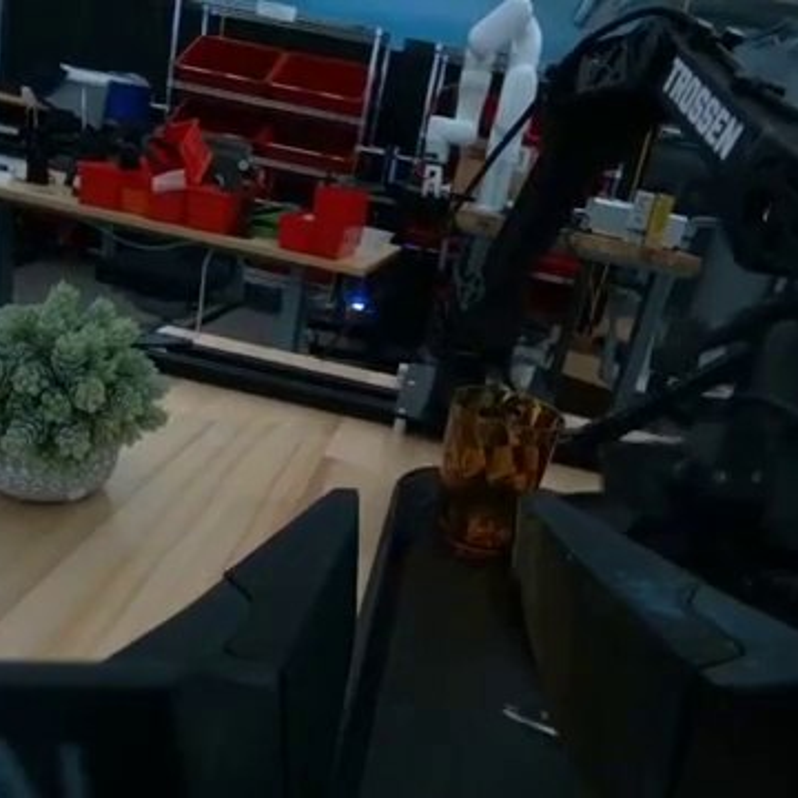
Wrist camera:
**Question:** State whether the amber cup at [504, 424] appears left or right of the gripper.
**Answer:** right

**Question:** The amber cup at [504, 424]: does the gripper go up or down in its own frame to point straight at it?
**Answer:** down

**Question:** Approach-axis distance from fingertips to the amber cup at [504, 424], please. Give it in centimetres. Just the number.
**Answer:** 38.1

